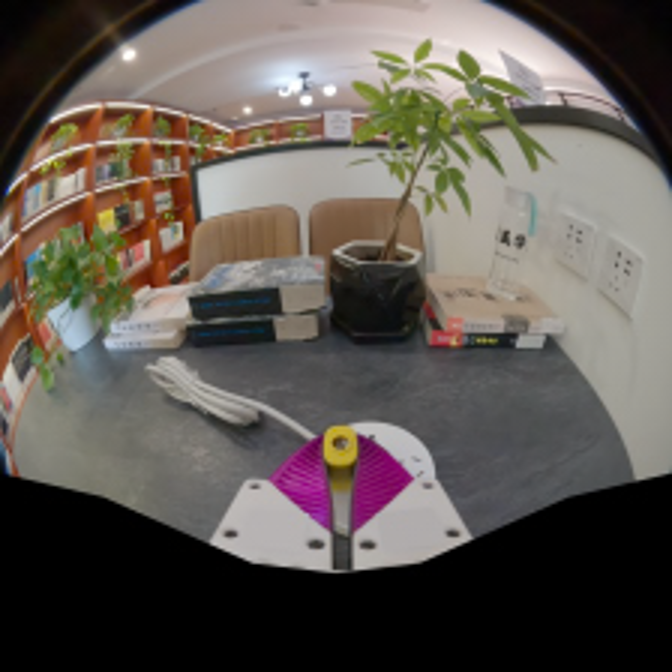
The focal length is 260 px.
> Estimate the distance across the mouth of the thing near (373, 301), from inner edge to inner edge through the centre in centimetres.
Approx. 10.8cm
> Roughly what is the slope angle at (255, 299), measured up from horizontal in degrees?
Approx. 86 degrees
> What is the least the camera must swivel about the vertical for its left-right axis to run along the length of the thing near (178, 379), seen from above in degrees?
Approx. 23 degrees
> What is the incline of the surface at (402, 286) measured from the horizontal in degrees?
Approx. 90 degrees
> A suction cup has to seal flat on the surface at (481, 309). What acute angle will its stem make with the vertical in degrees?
Approx. 2 degrees
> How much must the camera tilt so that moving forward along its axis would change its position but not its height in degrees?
Approx. 34 degrees
